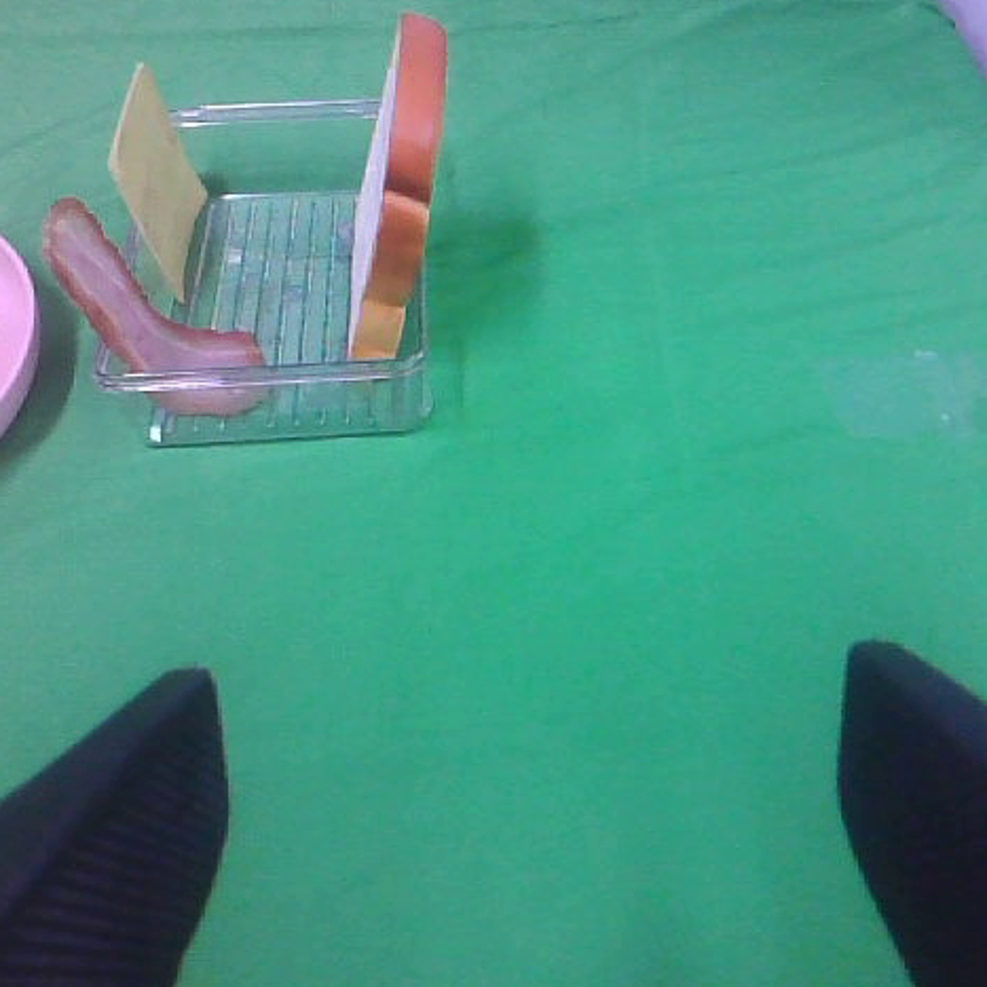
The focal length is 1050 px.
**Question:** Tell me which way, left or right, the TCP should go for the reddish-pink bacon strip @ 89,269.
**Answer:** I'd say left.

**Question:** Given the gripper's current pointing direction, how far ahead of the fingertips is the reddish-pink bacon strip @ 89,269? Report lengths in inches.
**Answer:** Approx. 12.7 inches.

